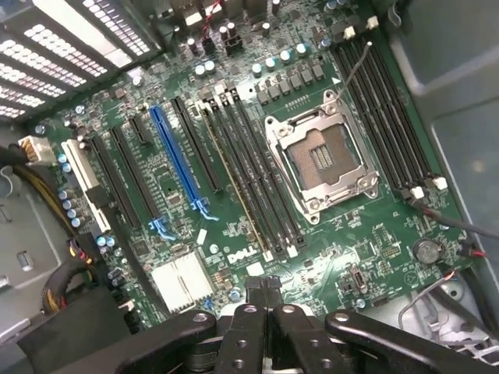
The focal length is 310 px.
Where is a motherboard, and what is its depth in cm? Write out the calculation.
Position in the image: (263, 149)
Edges: (95, 239), (413, 106)
Apparent span = √((413 − 95)² + (239 − 106)²) = 345 px
Physical span ≈ 30.5 cm
Distance = focal length × physical span / apparent span = 310 × 30.5 / 345 = 27.4 cm
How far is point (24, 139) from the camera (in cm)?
25.6
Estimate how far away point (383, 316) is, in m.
0.280
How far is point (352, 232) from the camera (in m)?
0.272
